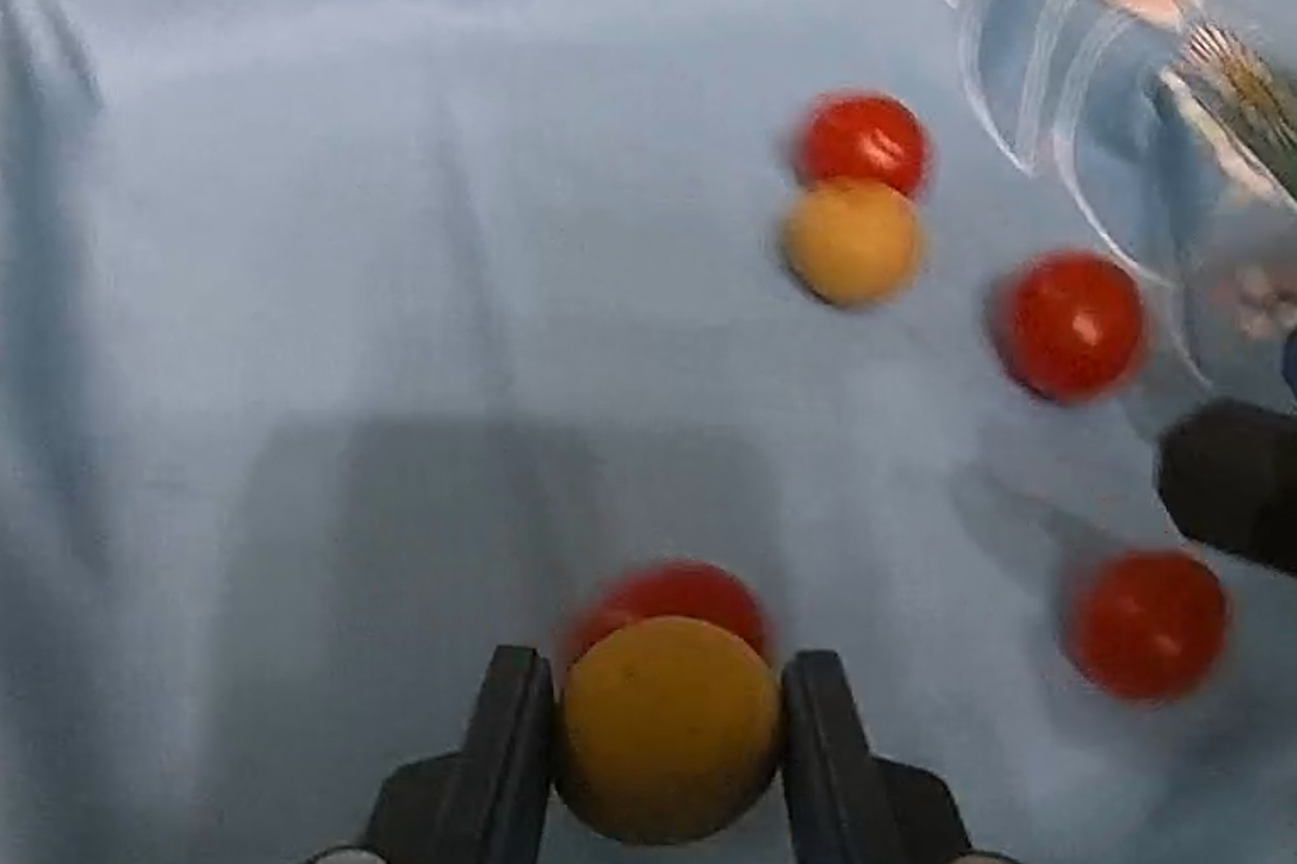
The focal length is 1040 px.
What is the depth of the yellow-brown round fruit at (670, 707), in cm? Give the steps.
Actual span ≈ 2.5 cm
Edges: (670, 618), (670, 846)
Span in pixels = 846 - 618 = 228 px
Depth = focal length × actual span / span in pixels = 1040 × 2.5 / 228 = 11.4 cm
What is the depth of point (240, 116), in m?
0.207
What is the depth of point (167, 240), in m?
0.184
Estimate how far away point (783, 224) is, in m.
0.221
